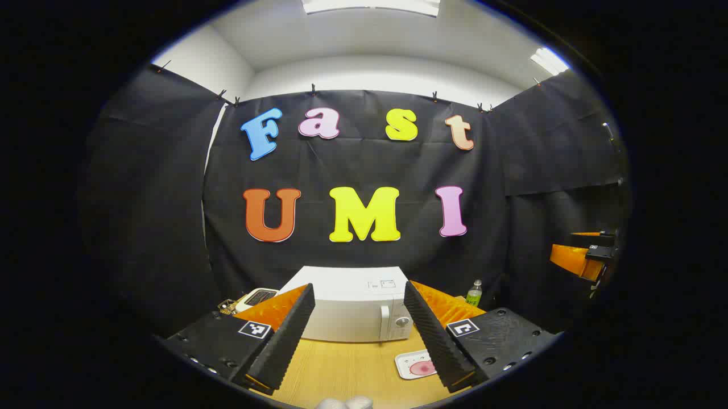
Is the white microwave oven @ (353,309) in front of the white toaster @ (257,296), as seen from the camera?
yes
What's the range from the camera to the point at (367,72)?
about 88 cm
Tell me the distance from the camera to the point at (456,140).
about 88 cm
What is the depth value of the point at (377,277)?
about 56 cm
Where along the depth axis is the point at (380,119), counting from the camera?
about 88 cm
Please tell me the depth of the point at (431,230) as seen from the camera.
about 84 cm
Find the real distance, not the image one, between the white microwave oven @ (353,309) and the white toaster @ (257,296).
about 36 cm
Which one is farther, camera-wise: the point at (325,112) or the point at (333,301)?
the point at (325,112)
